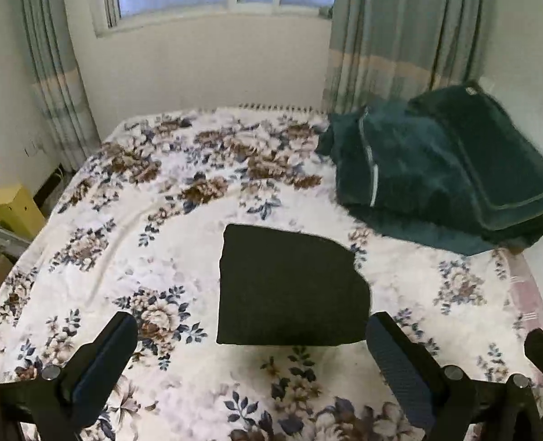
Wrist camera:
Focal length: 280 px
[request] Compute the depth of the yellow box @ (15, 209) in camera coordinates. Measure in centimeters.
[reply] Looks like 100.0 centimeters.
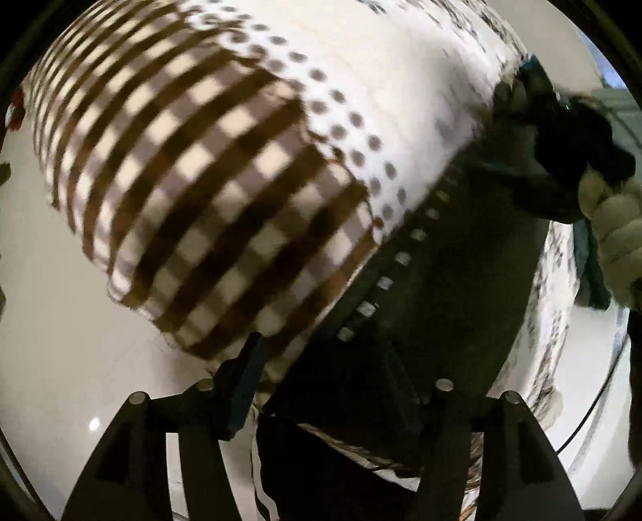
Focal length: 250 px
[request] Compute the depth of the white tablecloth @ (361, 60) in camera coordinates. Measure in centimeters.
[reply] Looks like 20.9 centimeters.
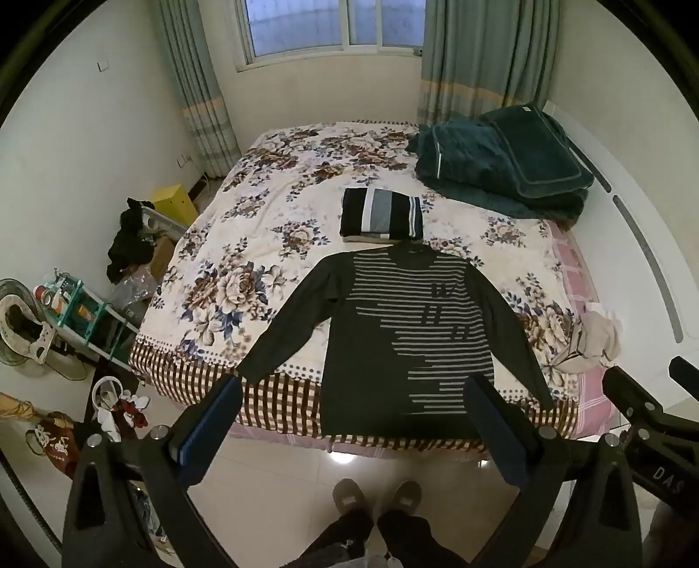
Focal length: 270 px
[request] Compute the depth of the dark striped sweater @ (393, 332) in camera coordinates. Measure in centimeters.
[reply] Looks like 75.5 centimeters.
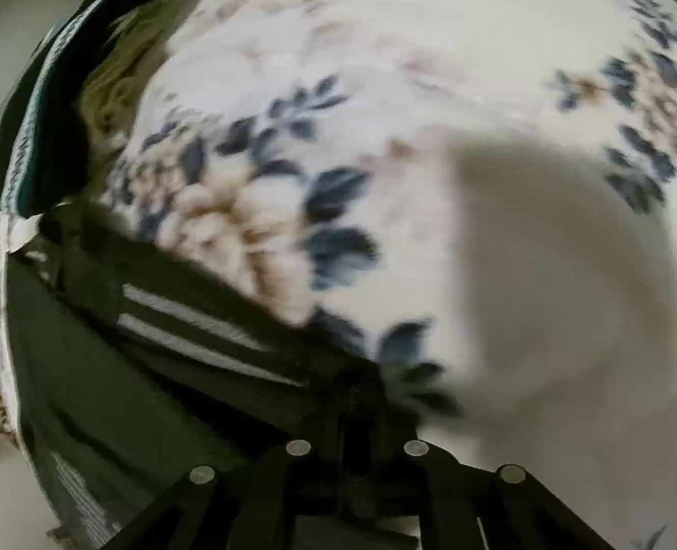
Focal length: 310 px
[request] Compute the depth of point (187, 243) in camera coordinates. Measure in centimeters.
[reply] Looks like 15.4 centimeters.
